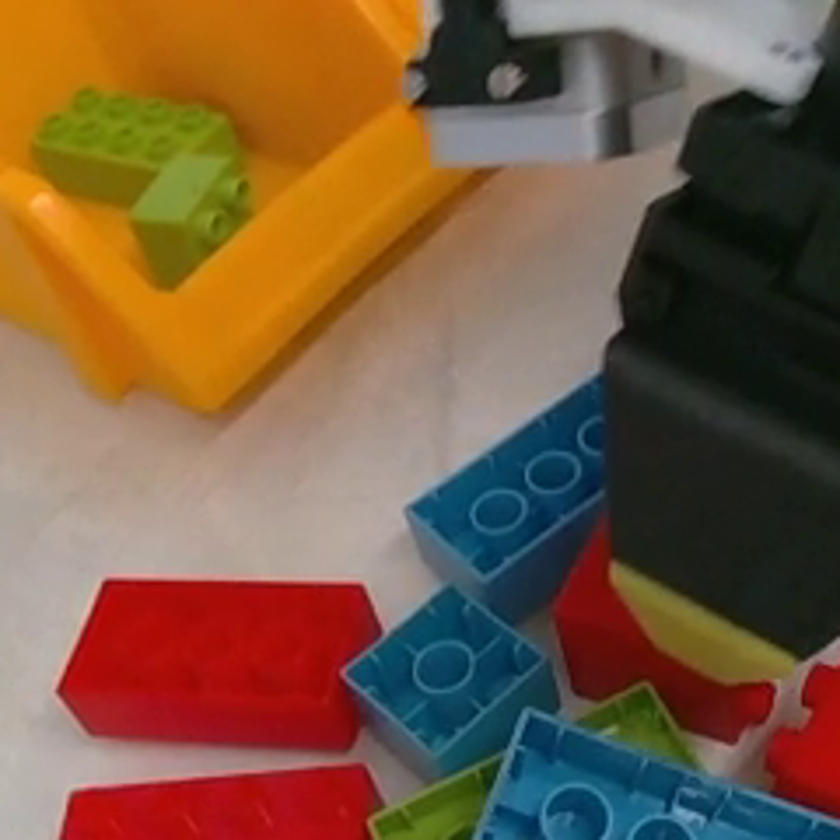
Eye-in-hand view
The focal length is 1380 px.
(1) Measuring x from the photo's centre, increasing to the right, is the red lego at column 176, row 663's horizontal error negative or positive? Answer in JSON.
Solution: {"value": "negative"}
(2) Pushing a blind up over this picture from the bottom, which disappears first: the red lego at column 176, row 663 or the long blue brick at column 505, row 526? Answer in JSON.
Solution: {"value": "the red lego"}
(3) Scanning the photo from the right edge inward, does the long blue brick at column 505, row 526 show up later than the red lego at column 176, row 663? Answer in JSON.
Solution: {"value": "no"}
